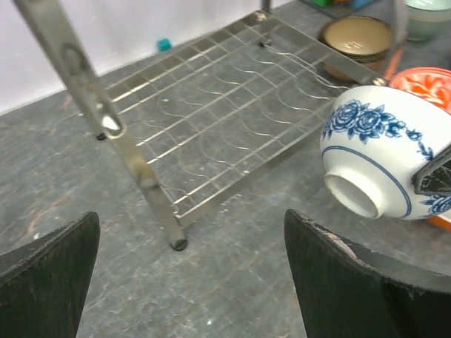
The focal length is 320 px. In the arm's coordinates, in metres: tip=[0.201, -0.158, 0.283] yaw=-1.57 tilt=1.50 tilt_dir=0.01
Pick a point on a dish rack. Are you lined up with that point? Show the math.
Dish rack: at (208, 117)
Going straight down, the gripper lands at: (226, 329)
Error right in the picture ≈ -0.008 m
Error up in the picture ≈ 0.342 m
Picture right, in the arm's axes = (cos(yaw), sin(yaw)) = (cos(-1.57), sin(-1.57)) = (0.001, -1.000)
Picture up, in the arm's axes = (-sin(yaw), cos(yaw)) = (1.000, 0.001)
Move = error right × picture right + error up × picture up = -0.008 × (0.001, -1.000) + 0.342 × (1.000, 0.001) = (0.342, 0.008) m
New position = tip + move = (0.201, -0.158) + (0.342, 0.008) = (0.543, -0.150) m
Length of the move = √(0.342² + 0.008²) = 0.342 m
Lined up (within 0.02 m)? 0.342 ≥ 0.02, so no
